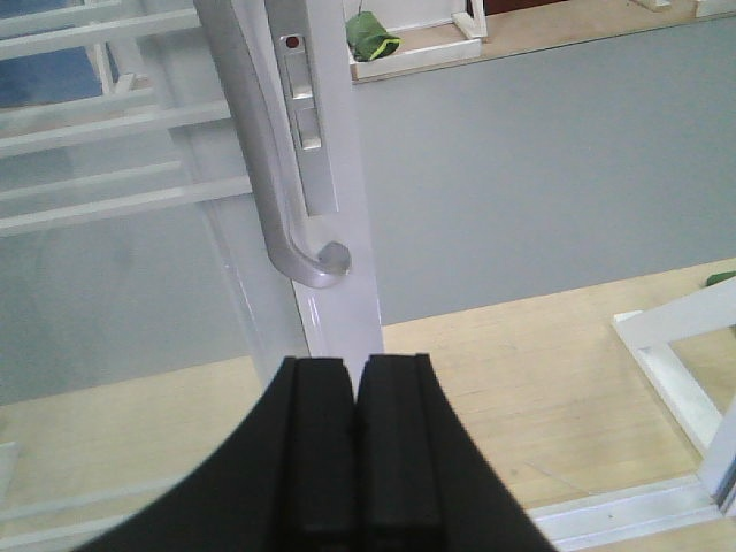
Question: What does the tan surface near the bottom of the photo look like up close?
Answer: It has a light wood-like look with faint grain.

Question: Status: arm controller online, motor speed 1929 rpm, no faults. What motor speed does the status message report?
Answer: The motor speed is 1929 rpm.

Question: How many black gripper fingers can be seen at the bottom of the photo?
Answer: Two fingers

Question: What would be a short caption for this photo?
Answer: Gripper facing a grey handle

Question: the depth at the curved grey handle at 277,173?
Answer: 1.3 feet

